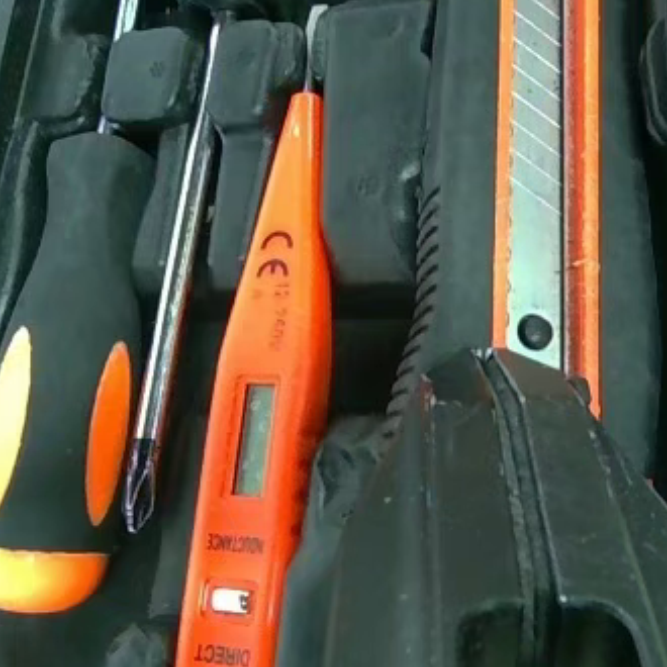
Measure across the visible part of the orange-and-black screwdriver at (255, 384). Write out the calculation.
Physical size ≈ 1.8 cm
Edge pixels: (215, 378), (328, 396)
Size in the image = √((328 - 215)² + (396 - 378)²) = 114 px
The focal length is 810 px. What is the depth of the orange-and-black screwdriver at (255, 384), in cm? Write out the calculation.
Depth = focal length × physical size / size in the image = 810 × 1.8 / 114 = 12.8 cm
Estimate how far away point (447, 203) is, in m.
0.112
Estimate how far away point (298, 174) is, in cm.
13.3
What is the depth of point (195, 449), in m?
0.134
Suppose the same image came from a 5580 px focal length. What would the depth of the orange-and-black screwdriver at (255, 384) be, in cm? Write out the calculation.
Depth = focal length × physical size / size in the image = 5580 × 1.8 / 114 = 88.1 cm
